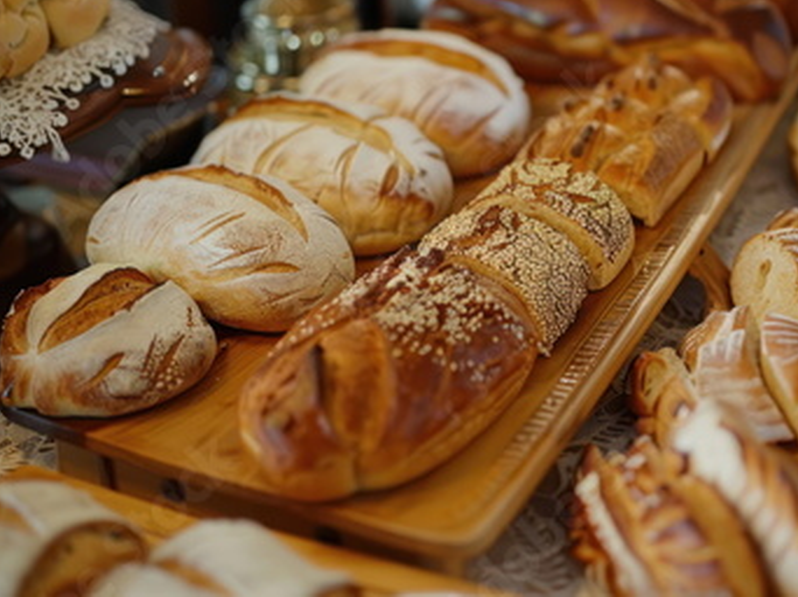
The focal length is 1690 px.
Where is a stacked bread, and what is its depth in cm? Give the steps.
Position in the image: (432, 334)
Endpoints: (264, 469), (610, 190)
Apparent size = sqrt((610 - 264)**2 + (469 - 190)**2) = 444 px
Real size ~ 28.2 cm
Distance = focal length * real size / apparent size = 1690 * 28.2 / 444 = 107.3 cm
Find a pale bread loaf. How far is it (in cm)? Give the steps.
Position in the image: (225, 243)
Endpoints: (96, 211), (353, 276)
Apparent size = sqrt((353 - 96)**2 + (276 - 211)**2) = 265 px
Real size ~ 18.4 cm
Distance = focal length * real size / apparent size = 1690 * 18.4 / 265 = 117.3 cm
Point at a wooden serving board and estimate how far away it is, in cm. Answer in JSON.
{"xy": [491, 460], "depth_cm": 106.4}
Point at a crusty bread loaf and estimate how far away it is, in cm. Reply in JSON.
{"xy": [614, 22], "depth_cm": 151.9}
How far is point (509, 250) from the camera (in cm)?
115.2
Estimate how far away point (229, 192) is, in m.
1.20
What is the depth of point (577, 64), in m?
1.54
